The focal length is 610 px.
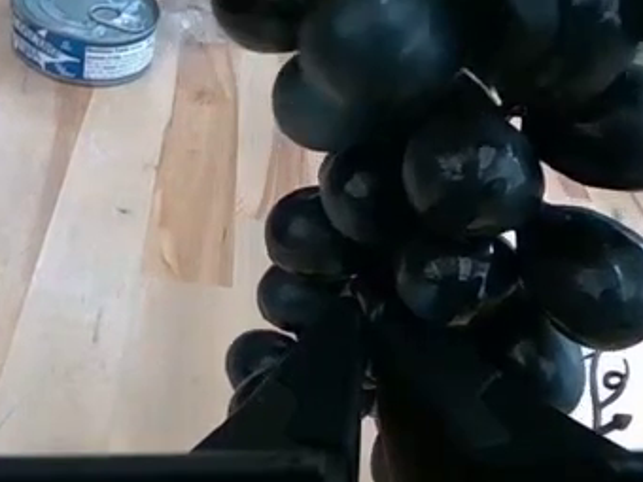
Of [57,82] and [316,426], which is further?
[57,82]

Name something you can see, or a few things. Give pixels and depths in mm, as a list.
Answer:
- grapes (409, 276): 94 mm

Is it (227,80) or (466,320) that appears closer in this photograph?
(466,320)

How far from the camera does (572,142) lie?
88 millimetres

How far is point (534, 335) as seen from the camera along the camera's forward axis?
98 millimetres

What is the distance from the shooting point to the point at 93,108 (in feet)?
1.13

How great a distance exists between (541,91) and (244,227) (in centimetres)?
24.9

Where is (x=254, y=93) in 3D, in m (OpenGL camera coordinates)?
(-0.044, 0.098, -0.406)

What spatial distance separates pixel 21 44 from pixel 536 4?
0.36m

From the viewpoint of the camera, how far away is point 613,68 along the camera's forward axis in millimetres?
79

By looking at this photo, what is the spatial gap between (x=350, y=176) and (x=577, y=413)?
25.9 centimetres

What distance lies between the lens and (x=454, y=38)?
0.247 ft

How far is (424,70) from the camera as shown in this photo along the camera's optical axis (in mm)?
76

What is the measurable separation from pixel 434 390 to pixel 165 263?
0.769ft

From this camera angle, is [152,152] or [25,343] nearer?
[25,343]

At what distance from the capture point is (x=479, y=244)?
93 mm

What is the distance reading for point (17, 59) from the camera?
13.90 inches

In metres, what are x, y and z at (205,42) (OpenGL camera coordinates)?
(-0.082, 0.140, -0.430)
